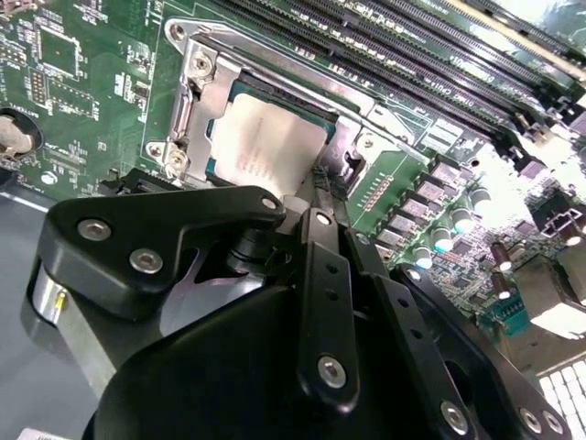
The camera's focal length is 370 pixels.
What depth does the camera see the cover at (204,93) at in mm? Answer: 139 mm.
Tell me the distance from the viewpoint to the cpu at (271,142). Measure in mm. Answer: 146 mm.
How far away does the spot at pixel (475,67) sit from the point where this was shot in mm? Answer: 122 mm.
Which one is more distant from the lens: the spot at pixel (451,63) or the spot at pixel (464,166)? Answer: The spot at pixel (464,166).
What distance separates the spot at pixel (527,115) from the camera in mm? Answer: 124 mm.
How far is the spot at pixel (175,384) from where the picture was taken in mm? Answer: 56 mm.
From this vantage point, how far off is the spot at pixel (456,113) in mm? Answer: 132 mm.
